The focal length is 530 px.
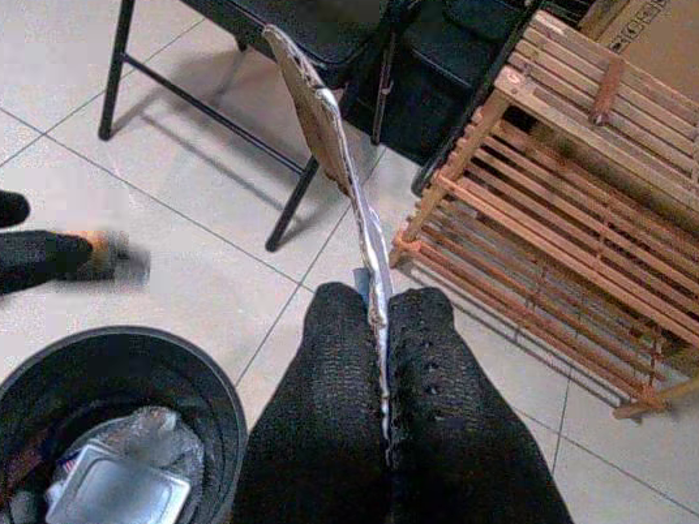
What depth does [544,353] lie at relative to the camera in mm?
1017

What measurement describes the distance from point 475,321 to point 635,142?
42.6cm

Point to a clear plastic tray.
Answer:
(115, 499)

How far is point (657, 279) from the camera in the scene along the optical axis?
2.763ft

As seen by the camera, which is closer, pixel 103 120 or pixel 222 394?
pixel 222 394

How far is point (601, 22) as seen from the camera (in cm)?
83.2

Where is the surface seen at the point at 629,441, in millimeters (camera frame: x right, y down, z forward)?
(512, 329, 967)

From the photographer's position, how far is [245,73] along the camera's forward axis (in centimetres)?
116.8

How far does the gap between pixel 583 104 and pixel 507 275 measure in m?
0.43

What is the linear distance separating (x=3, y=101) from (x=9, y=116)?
3.9 cm

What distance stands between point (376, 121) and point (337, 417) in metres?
1.05

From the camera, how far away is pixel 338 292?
3.34 inches

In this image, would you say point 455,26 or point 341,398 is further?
point 455,26

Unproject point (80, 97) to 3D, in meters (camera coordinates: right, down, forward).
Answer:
(-0.520, -0.318, 1.001)

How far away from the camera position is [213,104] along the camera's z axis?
1.09 meters

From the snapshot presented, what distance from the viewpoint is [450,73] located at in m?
1.03

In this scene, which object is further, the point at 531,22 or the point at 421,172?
the point at 421,172

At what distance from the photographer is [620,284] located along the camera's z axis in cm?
81.3
